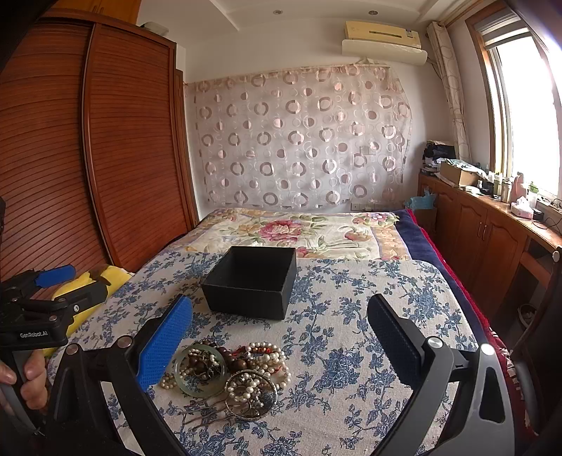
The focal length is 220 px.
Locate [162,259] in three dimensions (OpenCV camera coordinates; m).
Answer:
(-0.313, 0.059, 0.513)

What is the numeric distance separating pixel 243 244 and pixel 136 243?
23.81 inches

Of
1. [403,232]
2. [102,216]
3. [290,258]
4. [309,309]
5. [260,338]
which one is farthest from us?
[403,232]

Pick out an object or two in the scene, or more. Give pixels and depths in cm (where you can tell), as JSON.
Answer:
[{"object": "wooden cabinet", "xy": [492, 228]}, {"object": "metal hair ornament", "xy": [251, 398], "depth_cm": 18.0}, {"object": "bed", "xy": [299, 228], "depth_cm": 133.2}, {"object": "flowered cloth", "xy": [342, 327], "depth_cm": 28.2}, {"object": "pale green jade bangle", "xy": [183, 384]}]

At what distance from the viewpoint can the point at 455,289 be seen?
0.624 m

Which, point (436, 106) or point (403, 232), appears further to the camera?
point (436, 106)

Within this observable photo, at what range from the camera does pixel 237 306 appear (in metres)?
0.311

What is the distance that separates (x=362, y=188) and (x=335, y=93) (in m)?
1.013

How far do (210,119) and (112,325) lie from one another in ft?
7.562

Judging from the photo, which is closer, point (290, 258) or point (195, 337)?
point (195, 337)

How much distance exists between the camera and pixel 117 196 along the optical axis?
83.0 centimetres

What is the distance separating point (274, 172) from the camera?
2.175 meters

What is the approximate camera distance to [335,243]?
111.8 cm

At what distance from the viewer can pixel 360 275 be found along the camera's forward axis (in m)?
0.389

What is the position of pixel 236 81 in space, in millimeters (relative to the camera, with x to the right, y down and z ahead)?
(-452, -1631, 1813)

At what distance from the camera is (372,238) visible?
3.718 feet

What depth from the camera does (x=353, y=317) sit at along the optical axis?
29.6 cm

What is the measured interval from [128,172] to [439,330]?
4.264 ft
